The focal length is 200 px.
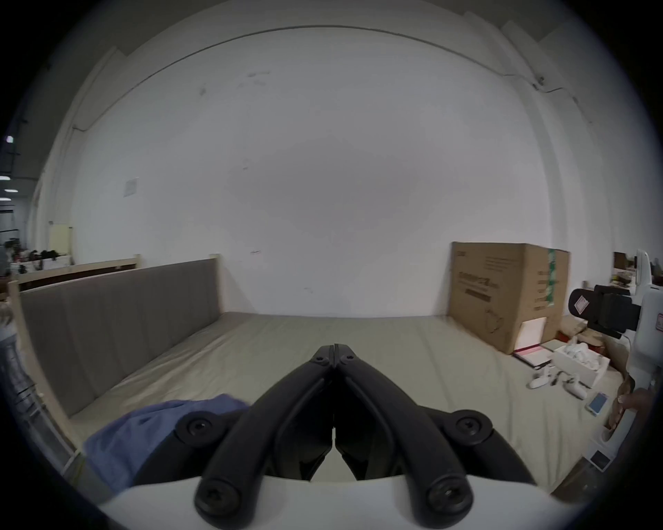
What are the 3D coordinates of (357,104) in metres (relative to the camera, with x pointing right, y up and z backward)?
(0.179, 1.105, -1.041)

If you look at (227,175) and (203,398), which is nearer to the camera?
(203,398)

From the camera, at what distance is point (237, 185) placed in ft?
3.575

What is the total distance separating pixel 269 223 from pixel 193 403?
986 millimetres

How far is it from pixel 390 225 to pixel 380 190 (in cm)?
22.6

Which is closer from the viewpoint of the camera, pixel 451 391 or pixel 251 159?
pixel 451 391

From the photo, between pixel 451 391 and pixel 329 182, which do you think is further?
pixel 329 182

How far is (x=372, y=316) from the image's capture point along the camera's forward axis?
1186 mm

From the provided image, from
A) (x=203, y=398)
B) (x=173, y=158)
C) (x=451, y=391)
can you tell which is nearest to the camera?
(x=203, y=398)

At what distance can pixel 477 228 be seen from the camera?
112.4 centimetres

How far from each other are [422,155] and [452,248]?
658 mm

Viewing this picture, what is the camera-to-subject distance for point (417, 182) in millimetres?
1102

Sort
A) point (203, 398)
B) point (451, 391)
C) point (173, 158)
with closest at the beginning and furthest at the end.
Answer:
1. point (203, 398)
2. point (451, 391)
3. point (173, 158)

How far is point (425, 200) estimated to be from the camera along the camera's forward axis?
1.114 meters

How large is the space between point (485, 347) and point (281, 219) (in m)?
1.283

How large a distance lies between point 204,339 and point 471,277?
1427mm

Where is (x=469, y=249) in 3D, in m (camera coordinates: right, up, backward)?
(0.801, 0.093, -0.962)

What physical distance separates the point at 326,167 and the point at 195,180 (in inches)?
36.18

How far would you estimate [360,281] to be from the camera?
116.0 cm

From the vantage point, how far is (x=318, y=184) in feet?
3.608

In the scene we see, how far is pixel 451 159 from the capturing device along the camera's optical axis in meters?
1.079

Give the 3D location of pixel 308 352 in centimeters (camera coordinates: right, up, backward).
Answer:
(-9.4, -35.0, -73.8)

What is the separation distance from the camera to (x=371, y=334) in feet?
3.019
